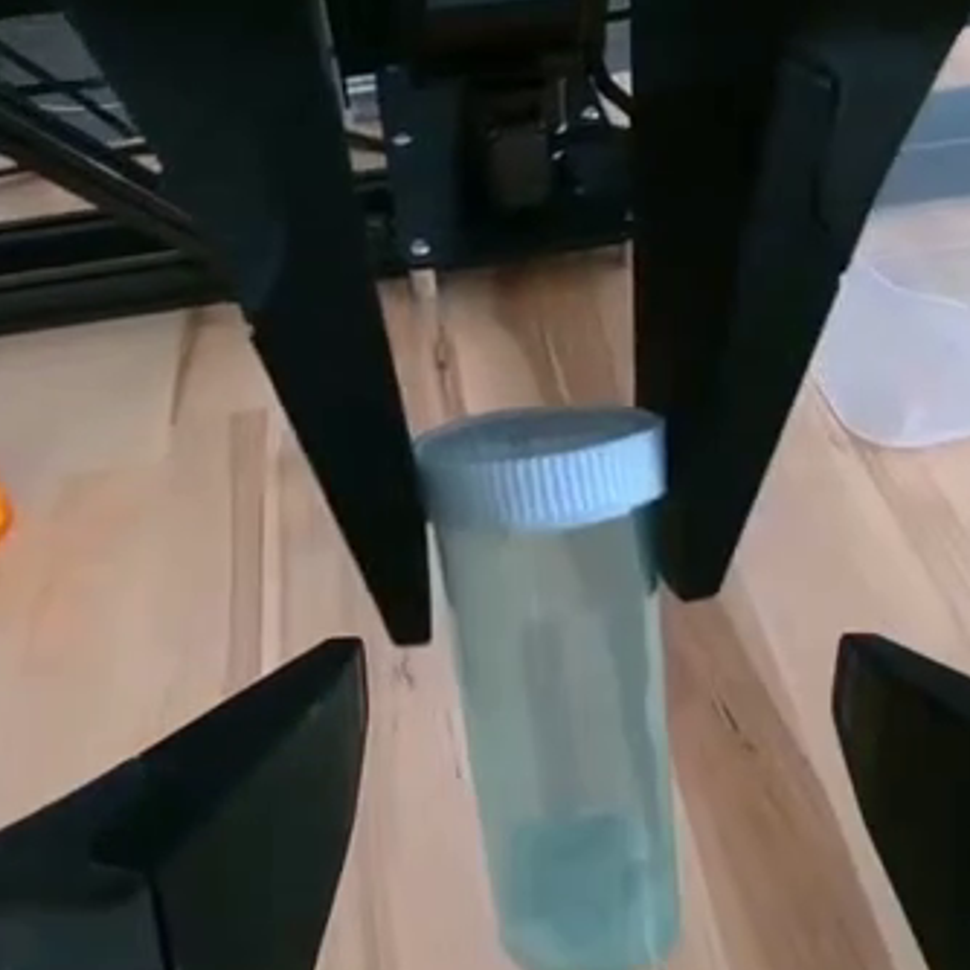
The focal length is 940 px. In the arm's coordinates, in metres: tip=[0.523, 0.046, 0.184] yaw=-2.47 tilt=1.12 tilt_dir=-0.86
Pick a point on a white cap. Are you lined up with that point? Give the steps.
White cap: at (527, 469)
Spot straight below the gripper: (613, 669)
Error right in the image ≈ -0.008 m
Error up in the image ≈ 0.003 m
Image right, in the arm's axes = (cos(yaw), sin(yaw)) = (cos(-2.47), sin(-2.47)) = (-0.783, -0.622)
Image up, in the arm's axes = (-sin(yaw), cos(yaw)) = (0.622, -0.783)
Move = error right × image right + error up × image up = -0.008 × (-0.783, -0.622) + 0.003 × (0.622, -0.783) = (0.008, 0.003) m
Goal = tip + move = (0.523, 0.046) + (0.008, 0.003) = (0.531, 0.049) m
Distance to move = √(0.008² + 0.003²) = 0.009 m
Lined up (within 0.02 m)? 0.009 < 0.02, so yes
